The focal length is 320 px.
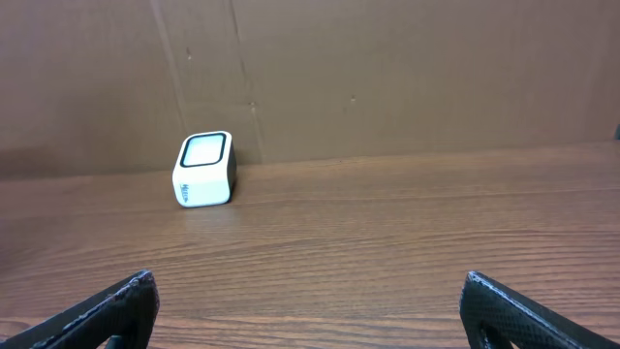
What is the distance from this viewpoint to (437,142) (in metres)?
0.597

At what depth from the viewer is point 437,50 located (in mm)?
527

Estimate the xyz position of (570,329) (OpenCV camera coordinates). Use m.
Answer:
(0.052, 0.031, 0.061)

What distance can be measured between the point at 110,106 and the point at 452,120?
0.673 meters

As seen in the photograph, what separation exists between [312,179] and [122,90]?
420 millimetres

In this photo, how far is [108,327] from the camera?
7.2 centimetres

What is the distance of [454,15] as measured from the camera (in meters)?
0.501

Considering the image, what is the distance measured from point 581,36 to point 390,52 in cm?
29.7

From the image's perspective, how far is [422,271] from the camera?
33.8cm

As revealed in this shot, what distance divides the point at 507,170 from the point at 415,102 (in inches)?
7.48

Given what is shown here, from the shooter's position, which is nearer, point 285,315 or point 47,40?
point 285,315

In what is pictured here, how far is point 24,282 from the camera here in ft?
1.300

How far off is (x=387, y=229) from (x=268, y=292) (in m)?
0.174

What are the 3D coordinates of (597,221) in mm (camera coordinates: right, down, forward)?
(352, 59, 378)

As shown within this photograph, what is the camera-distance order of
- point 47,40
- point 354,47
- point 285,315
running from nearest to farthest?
point 285,315, point 354,47, point 47,40

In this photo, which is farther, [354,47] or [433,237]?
[354,47]

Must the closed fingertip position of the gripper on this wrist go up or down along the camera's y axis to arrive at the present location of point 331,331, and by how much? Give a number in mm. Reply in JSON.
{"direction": "down", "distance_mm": 110}

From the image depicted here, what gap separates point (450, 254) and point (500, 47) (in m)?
0.373

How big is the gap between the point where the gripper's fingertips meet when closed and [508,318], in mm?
52

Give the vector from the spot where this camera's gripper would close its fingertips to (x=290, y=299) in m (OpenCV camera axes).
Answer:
(-0.017, 0.096, 0.231)

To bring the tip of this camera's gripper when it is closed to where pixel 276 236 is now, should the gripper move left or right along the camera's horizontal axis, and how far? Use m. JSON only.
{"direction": "left", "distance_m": 0.041}

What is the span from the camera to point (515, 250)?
350 millimetres

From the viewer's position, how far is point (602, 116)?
54.6cm

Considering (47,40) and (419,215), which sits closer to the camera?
(419,215)

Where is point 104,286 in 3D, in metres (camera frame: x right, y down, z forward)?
(-0.244, 0.136, 0.374)

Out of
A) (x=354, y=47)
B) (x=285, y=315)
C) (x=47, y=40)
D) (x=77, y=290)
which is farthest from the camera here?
(x=47, y=40)

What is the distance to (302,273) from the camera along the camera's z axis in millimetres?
357
